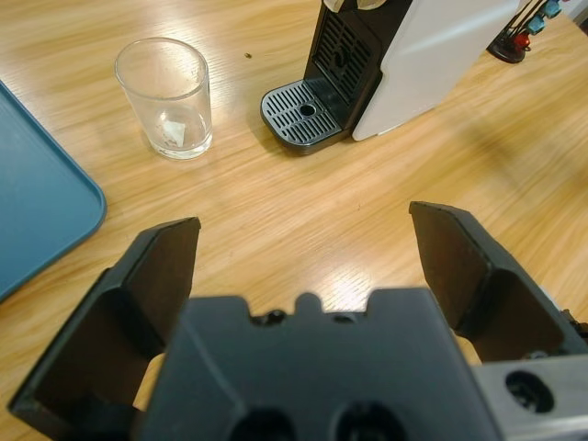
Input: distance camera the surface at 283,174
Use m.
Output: approximately 0.312 m
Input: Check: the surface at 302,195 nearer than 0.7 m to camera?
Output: yep
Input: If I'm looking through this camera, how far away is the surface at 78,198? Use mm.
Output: approximately 251 mm
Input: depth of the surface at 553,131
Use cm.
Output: approximately 46.3 cm
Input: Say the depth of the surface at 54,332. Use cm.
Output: approximately 21.3 cm
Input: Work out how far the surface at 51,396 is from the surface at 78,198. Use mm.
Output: approximately 261 mm
